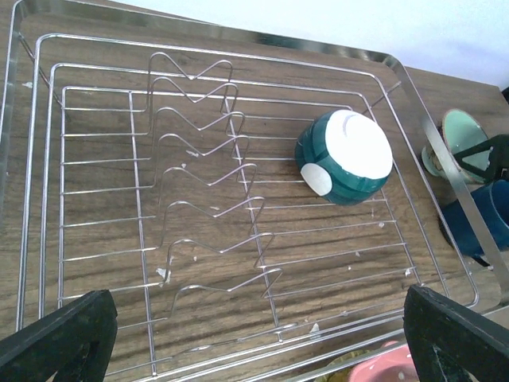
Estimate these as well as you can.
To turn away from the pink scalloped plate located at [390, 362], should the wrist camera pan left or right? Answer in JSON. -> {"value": "left"}
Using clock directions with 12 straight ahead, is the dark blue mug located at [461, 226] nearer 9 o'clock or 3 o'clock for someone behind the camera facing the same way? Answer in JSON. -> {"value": "3 o'clock"}
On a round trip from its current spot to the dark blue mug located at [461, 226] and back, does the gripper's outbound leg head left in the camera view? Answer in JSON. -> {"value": "no"}
